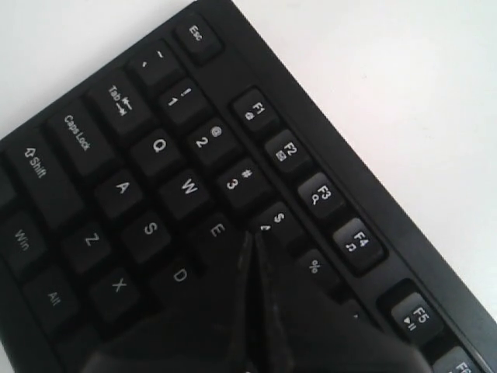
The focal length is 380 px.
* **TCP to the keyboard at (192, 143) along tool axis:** 3 cm
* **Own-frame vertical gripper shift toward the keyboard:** up
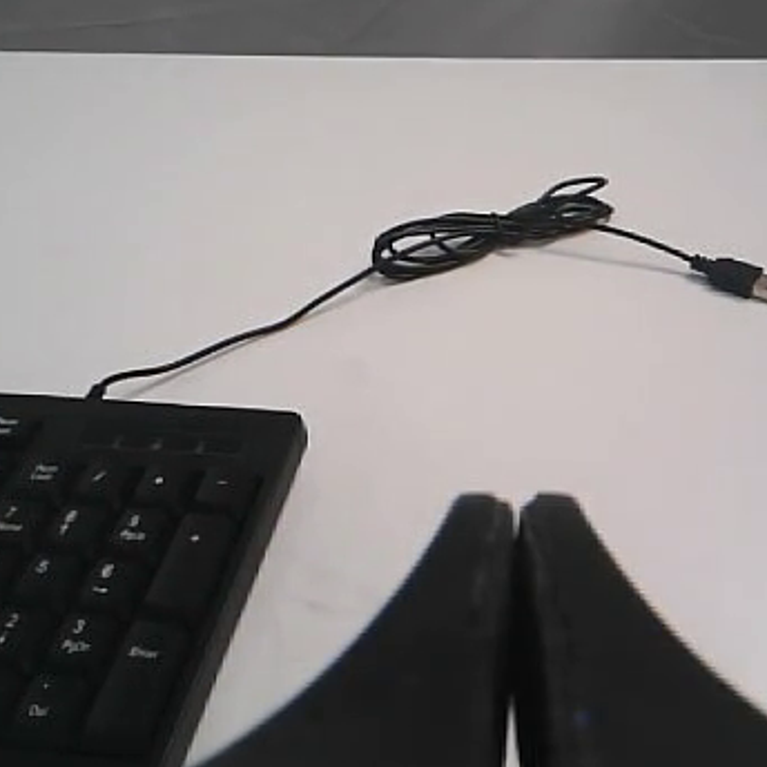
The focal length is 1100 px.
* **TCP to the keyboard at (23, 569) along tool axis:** 18 cm
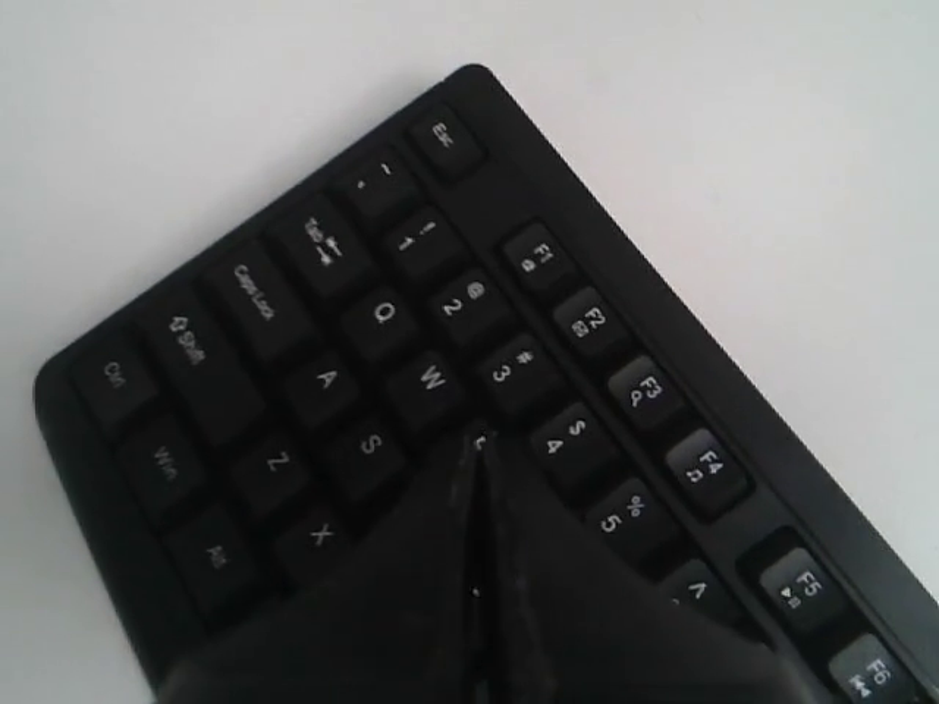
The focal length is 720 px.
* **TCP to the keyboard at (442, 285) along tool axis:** 6 cm
